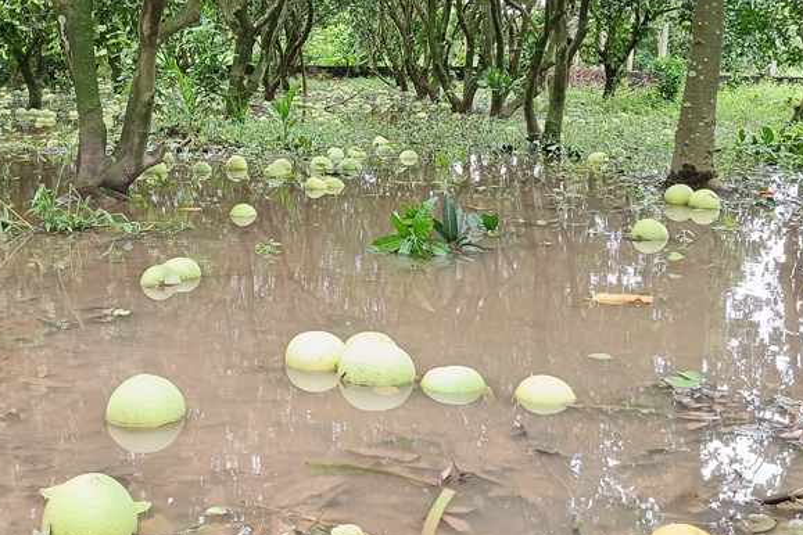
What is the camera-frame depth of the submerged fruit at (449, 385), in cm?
325.2
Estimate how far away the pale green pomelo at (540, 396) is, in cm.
314.8
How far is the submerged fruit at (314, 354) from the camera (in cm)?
350.0
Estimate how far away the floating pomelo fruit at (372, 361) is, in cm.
334.6
